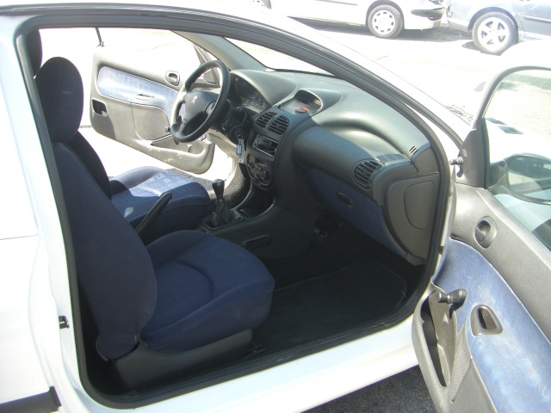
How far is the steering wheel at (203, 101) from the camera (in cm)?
243.2
